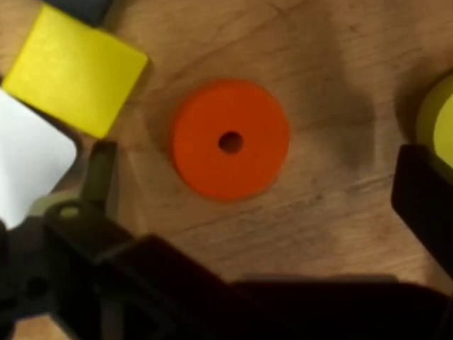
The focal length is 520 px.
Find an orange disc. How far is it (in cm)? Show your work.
Pixel: (230, 126)
Edge pixels: (171, 139), (289, 139)
Size in pixels = 289 − 171 = 118 px
True size ≈ 3.5 cm
Distance = focal length × true size ÷ size in pixels = 520 × 3.5 ÷ 118 = 15.4 cm
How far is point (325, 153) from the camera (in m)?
0.167
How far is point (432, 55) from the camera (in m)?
0.162
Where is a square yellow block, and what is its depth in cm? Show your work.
Pixel: (75, 71)
Edge pixels: (24, 45), (125, 100)
Size in pixels = √((125 − 24)² + (100 − 45)²) = 115 px
True size ≈ 3.1 cm
Distance = focal length × true size ÷ size in pixels = 520 × 3.1 ÷ 115 = 14.0 cm
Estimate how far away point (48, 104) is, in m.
0.143
